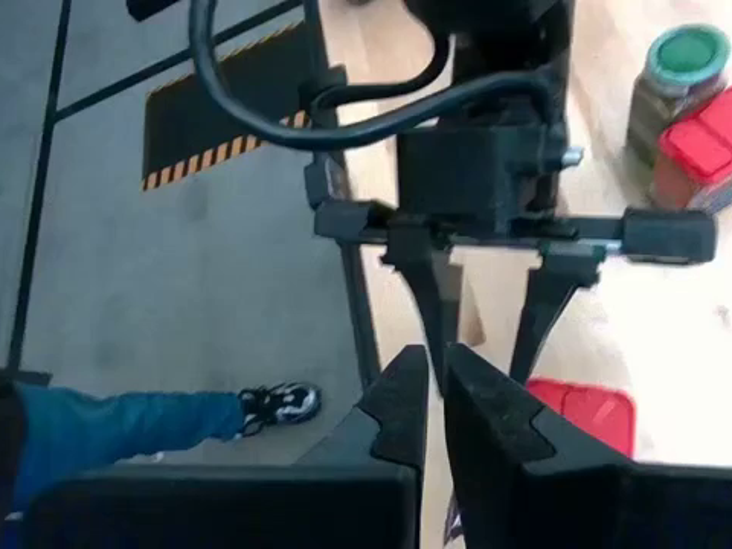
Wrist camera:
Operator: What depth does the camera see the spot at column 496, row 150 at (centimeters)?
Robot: 17.3 cm
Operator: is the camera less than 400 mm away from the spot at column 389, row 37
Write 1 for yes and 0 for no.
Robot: 0
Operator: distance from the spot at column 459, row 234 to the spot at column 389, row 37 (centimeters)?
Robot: 38.5 cm
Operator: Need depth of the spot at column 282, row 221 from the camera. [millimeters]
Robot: 1573 mm
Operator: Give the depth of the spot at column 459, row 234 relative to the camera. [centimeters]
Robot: 24.2 cm
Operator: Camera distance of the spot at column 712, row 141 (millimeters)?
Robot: 299 mm
